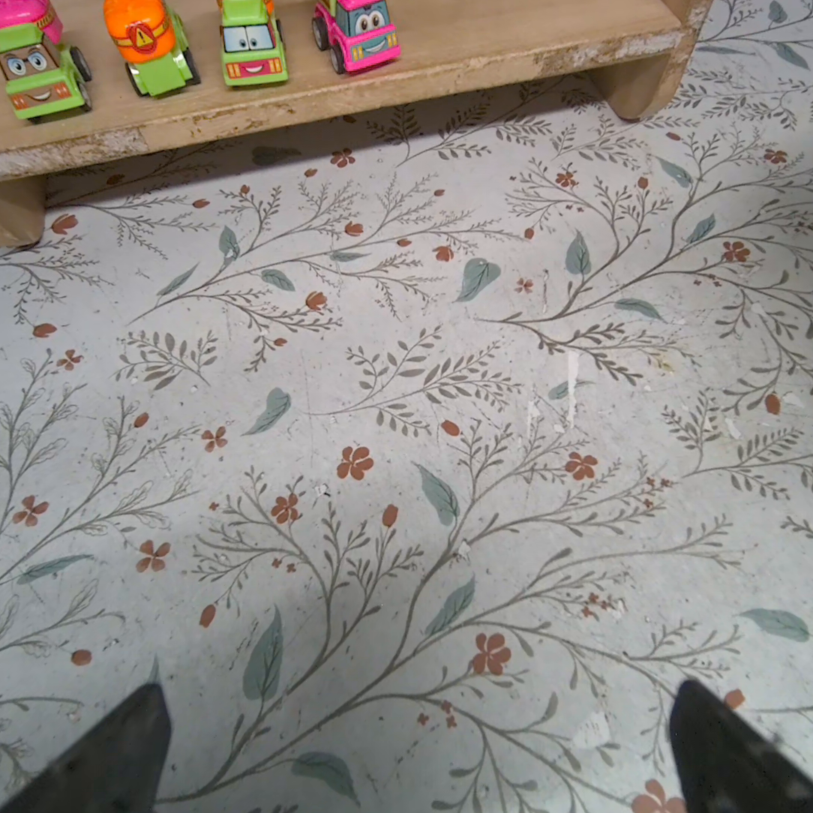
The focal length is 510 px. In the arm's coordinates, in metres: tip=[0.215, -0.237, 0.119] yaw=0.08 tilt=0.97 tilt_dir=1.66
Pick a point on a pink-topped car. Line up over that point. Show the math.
Pink-topped car: at (355, 34)
Going straight down, the gripper lands at: (417, 720)
Gap right in the image ≈ -0.026 m
Gap up in the image ≈ 0.264 m
Image right, in the arm's axes = (cos(yaw), sin(yaw)) = (cos(0.08), sin(0.08)) = (0.997, 0.080)
Image up, in the arm's axes = (-sin(yaw), cos(yaw)) = (-0.080, 0.997)
Move = gap right × image right + gap up × image up = -0.026 × (0.997, 0.080) + 0.264 × (-0.080, 0.997) = (-0.047, 0.261) m
Target = tip + move = (0.215, -0.237) + (-0.047, 0.261) = (0.168, 0.024) m
Distance to move = √((-0.047)² + 0.261²) = 0.265 m
Lined up before moving (within 0.02 m)? 0.265 ≥ 0.02, so no
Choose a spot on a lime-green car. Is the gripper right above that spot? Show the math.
Lime-green car: at (255, 58)
Going straight down, the gripper lands at: (417, 720)
Gap right in the image ≈ -0.073 m
Gap up in the image ≈ 0.253 m
Image right, in the arm's axes = (cos(yaw), sin(yaw)) = (cos(0.08), sin(0.08)) = (0.997, 0.080)
Image up, in the arm's axes = (-sin(yaw), cos(yaw)) = (-0.080, 0.997)
Move = gap right × image right + gap up × image up = -0.073 × (0.997, 0.080) + 0.253 × (-0.080, 0.997) = (-0.093, 0.246) m
Target = tip + move = (0.215, -0.237) + (-0.093, 0.246) = (0.122, 0.009) m
Distance to move = √((-0.093)² + 0.246²) = 0.263 m
Lined up (within 0.02 m)? 0.263 ≥ 0.02, so no
